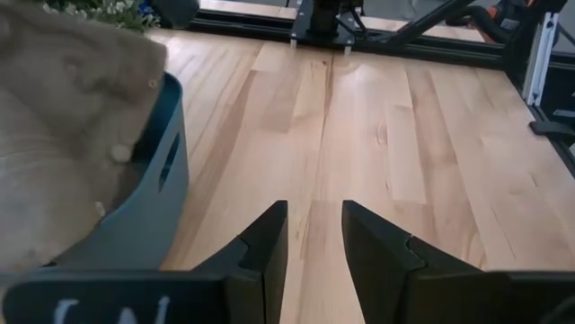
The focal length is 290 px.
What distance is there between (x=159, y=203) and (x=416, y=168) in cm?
31.0

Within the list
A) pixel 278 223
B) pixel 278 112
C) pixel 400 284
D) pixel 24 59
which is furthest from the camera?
pixel 278 112

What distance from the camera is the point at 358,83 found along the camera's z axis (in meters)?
0.510

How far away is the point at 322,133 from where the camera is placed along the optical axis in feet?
1.370

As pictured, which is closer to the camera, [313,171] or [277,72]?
[313,171]

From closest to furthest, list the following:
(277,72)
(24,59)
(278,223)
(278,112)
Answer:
(278,223) < (24,59) < (278,112) < (277,72)

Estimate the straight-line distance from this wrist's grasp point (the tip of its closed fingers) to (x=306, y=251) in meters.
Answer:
0.200

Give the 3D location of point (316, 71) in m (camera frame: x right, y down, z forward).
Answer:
(0.049, -0.170, 0.528)

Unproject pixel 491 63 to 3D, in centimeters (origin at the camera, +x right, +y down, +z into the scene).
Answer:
(39.9, -20.1, 56.8)

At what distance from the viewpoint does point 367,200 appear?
13.52 inches

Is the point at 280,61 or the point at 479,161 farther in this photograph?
the point at 280,61

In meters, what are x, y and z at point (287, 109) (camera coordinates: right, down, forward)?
(-0.004, -0.086, 0.450)

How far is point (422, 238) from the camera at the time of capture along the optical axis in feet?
1.031

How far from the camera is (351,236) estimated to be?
0.300 feet

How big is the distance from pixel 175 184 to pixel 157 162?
67 mm

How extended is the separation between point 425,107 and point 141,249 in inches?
17.66

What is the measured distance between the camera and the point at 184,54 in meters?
0.543

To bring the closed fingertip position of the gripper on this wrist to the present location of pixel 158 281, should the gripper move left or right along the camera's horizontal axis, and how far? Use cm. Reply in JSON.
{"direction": "left", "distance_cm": 2.6}

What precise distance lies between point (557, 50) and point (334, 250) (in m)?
0.618

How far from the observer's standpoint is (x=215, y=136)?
401 millimetres

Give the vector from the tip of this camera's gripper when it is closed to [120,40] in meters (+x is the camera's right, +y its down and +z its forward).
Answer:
(-0.130, -0.108, 0.095)

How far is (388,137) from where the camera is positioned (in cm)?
41.9

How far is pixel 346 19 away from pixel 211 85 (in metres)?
0.336

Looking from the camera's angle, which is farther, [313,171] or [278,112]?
[278,112]

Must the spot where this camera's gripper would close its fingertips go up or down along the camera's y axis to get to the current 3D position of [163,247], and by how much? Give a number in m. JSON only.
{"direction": "down", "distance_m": 0.056}

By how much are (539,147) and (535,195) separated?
0.352ft

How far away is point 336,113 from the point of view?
0.450m
